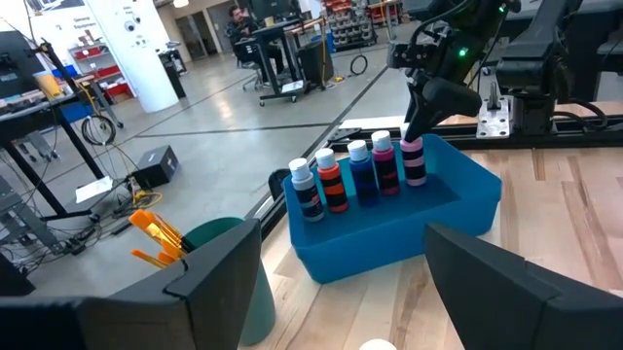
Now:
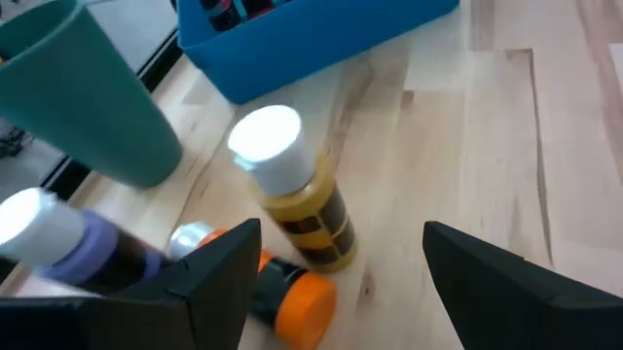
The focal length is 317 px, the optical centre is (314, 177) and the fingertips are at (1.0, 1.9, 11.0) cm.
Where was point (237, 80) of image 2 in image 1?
[324, 269]
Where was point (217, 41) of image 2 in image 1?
[316, 247]
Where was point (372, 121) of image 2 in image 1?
[427, 322]
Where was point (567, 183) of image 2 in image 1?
out of view
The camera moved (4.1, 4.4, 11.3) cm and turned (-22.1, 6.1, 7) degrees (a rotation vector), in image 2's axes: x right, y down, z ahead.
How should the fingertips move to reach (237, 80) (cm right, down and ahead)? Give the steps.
Same point in image 1: (324, 269)
Lens distortion: small
With the camera's turn undone = (324, 269) rotated by (22.1, -6.1, -7) degrees = (293, 145)
Disparity in y = 145 - 80 = 65 px
Pixels from centre = 145 - 177 = -32 px
Depth = (focal length * move down - pixels from centre * move ahead) / disparity = (317 * 4.4 - (-32) * 11.3) / 65 = (1394.8 - (-361.6)) / 65 = 1756.4 / 65 = 27.0 cm
Right of the camera: about -6.6 cm
Down from the camera: about -8.4 cm
From the fingertips = (right, down, depth) - fingertips = (-6.6, -8.4, 27.0) - (1.0, 1.9, 11.0) = (-7.6, -10.3, 16.0) cm
Between the fingers? no
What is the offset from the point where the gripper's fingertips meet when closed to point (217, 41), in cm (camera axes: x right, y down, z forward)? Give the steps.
Same point in image 1: (316, 247)
Lens distortion: small
With the camera's turn undone = (316, 247) rotated by (22.1, -6.1, -7) degrees = (283, 125)
Disparity in y = 125 - 41 = 84 px
Pixels from centre = 125 - 177 = -52 px
Depth = (focal length * move down - pixels from centre * move ahead) / disparity = (317 * 4.4 - (-52) * 11.3) / 84 = (1394.8 - (-587.6)) / 84 = 1982.4 / 84 = 23.6 cm
Right of the camera: about -7.3 cm
Down from the camera: about -10.3 cm
From the fingertips = (right, down, depth) - fingertips = (-7.3, -10.3, 23.6) - (1.0, 1.9, 11.0) = (-8.3, -12.2, 12.6) cm
Between the fingers? no
